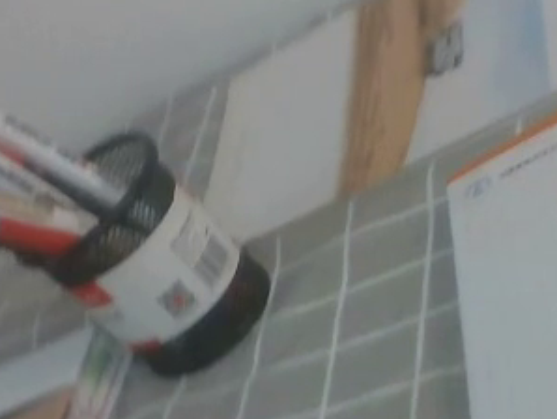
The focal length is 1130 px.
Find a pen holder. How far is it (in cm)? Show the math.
Position in the image: (159, 275)
Edges: (96, 320), (201, 206)
Span in the image = √((201 - 96)² + (320 - 206)²) = 155 px
Real span ≈ 7.6 cm
Distance = focal length · real span / span in the image = 1130 · 7.6 / 155 = 55.4 cm
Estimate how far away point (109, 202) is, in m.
0.565
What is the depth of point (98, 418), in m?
0.588
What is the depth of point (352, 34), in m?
0.710
